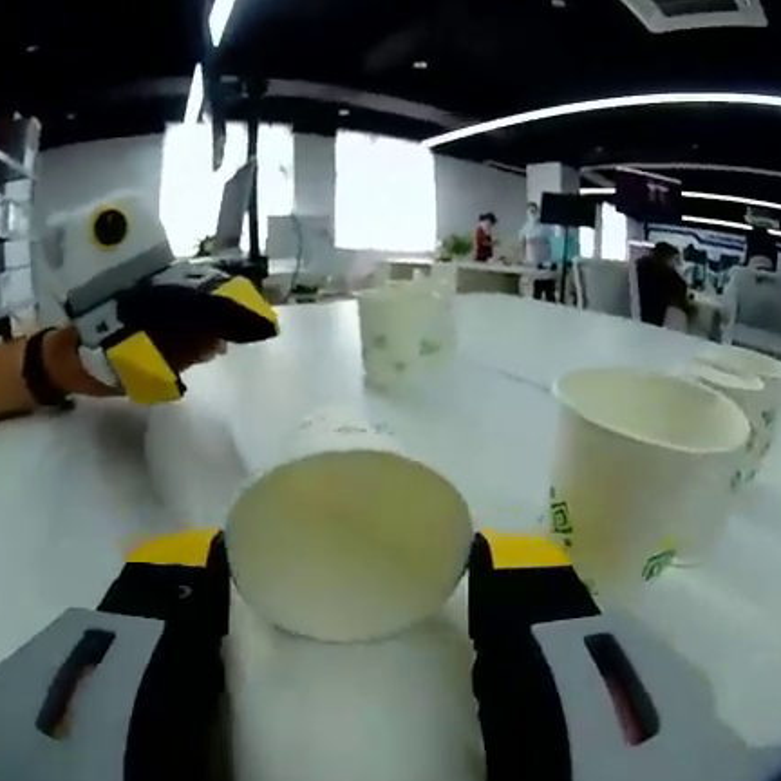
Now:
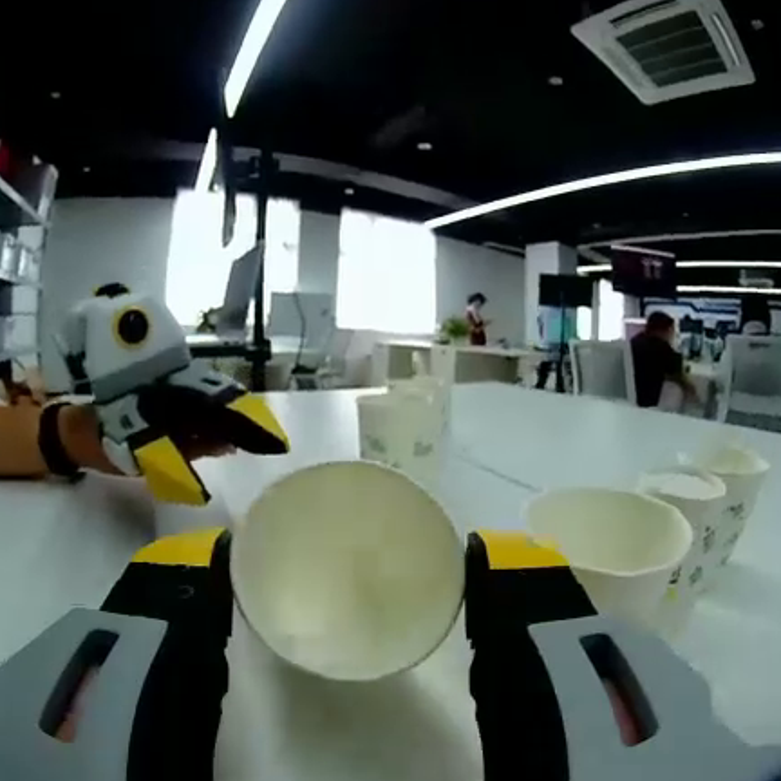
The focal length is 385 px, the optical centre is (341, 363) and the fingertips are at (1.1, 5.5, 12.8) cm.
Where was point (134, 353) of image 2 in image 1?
[113, 255]
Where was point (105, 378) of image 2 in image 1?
[83, 287]
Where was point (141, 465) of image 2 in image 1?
[116, 365]
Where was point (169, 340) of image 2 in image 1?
[150, 240]
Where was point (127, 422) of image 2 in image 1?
[103, 326]
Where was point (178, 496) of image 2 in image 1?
[156, 395]
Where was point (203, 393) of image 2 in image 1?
[186, 287]
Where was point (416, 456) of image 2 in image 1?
[423, 355]
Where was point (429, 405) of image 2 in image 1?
[435, 301]
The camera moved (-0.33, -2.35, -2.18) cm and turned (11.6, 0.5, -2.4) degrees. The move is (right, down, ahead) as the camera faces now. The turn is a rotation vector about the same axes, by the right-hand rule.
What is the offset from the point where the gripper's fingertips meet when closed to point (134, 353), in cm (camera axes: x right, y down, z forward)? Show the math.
Same point in image 1: (113, 255)
Lens distortion: too large to triangulate
Depth by eye: about 22.8 cm
Right of the camera: about -13.7 cm
Down from the camera: about -0.7 cm
Offset = (right, down, depth) - fingertips = (-13.7, -0.7, 22.8) - (1.1, 5.5, 12.8) = (-14.8, -6.2, 10.0) cm
Between the fingers? no
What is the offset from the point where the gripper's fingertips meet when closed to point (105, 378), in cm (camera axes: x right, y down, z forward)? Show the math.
Same point in image 1: (83, 287)
Lens distortion: too large to triangulate
Depth by eye: about 21.9 cm
Right of the camera: about -15.6 cm
Down from the camera: about 1.0 cm
Offset = (right, down, depth) - fingertips = (-15.6, 1.0, 21.9) - (1.1, 5.5, 12.8) = (-16.7, -4.5, 9.1) cm
Between the fingers? no
